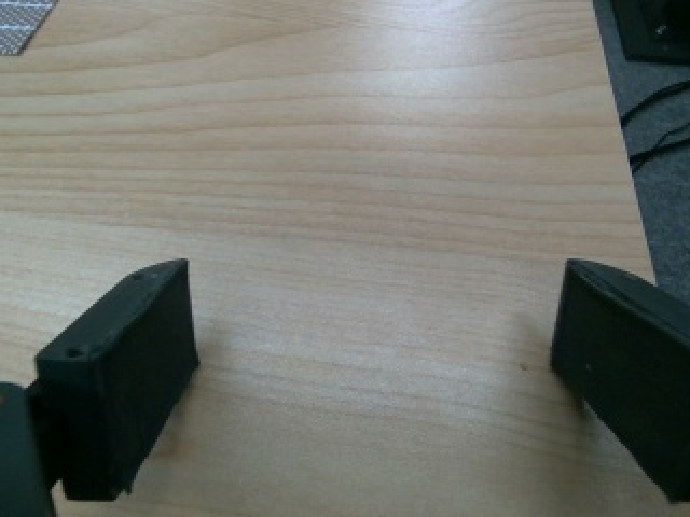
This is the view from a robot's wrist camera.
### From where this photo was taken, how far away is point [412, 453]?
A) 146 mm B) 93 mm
B

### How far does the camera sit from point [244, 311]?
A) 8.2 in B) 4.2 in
B

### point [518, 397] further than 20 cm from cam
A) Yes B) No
B

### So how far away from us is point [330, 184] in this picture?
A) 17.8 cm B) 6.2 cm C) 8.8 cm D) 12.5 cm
D

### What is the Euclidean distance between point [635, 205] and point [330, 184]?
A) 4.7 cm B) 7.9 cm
B

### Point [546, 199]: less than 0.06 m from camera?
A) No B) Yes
A

